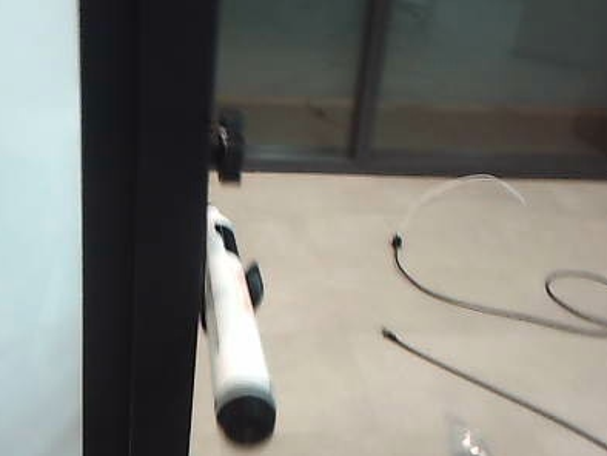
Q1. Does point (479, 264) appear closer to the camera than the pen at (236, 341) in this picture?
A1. No

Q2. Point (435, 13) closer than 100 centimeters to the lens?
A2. No

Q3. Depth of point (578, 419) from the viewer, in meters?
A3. 1.477 meters

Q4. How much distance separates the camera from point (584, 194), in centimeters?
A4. 259.7 centimeters

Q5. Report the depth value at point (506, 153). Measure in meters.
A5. 2.559 meters

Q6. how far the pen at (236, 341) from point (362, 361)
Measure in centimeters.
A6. 139.1 centimeters

